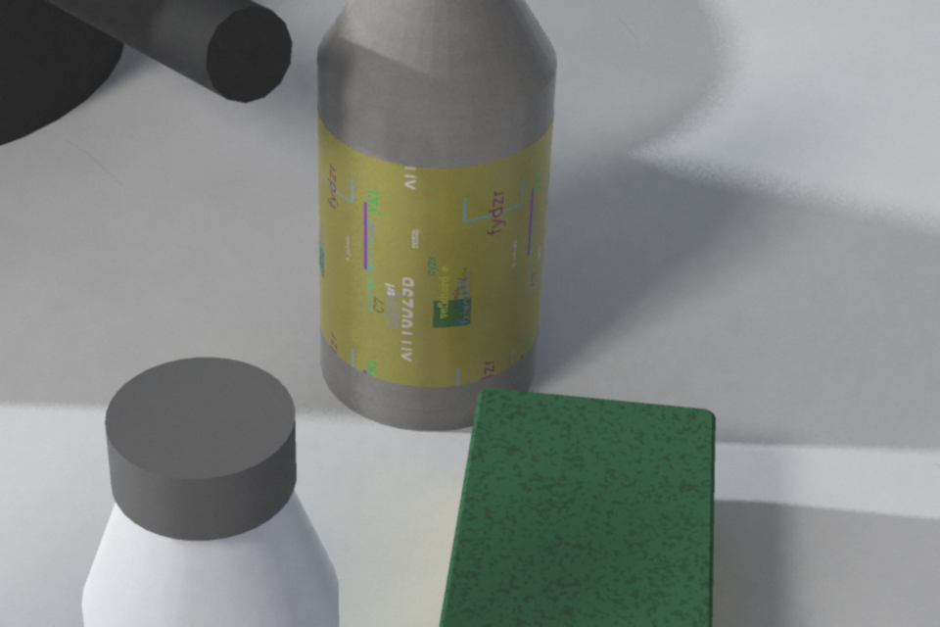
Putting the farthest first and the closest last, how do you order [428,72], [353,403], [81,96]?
1. [81,96]
2. [353,403]
3. [428,72]

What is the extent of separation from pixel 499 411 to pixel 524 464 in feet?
0.06

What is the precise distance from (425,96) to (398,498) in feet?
0.34

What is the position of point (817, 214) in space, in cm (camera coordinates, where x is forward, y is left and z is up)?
(59.8, -10.6, 3.0)

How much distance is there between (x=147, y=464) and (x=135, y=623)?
0.03 meters

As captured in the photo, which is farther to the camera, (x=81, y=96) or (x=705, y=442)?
(x=81, y=96)

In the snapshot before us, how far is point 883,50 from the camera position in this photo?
2.232 ft

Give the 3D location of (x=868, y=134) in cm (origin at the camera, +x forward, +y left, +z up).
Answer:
(63.6, -12.9, 5.8)

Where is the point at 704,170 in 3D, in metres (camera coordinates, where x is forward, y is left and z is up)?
(0.615, -0.073, 0.045)

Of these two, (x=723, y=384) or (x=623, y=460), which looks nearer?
(x=623, y=460)

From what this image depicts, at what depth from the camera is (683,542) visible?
0.43 m

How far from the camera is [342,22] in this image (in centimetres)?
46.7

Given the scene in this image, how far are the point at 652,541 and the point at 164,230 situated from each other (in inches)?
8.24

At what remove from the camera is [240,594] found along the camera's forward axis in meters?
0.32

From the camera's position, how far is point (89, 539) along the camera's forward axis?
1.555 ft

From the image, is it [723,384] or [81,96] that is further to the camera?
[81,96]

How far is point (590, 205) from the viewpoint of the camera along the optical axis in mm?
597

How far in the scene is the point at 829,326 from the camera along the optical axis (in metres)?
0.55

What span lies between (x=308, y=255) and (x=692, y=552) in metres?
0.18

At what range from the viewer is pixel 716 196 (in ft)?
1.98

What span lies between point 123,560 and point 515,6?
0.20 meters

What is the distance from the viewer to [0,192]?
0.59 metres

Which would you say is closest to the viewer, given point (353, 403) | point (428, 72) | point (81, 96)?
point (428, 72)
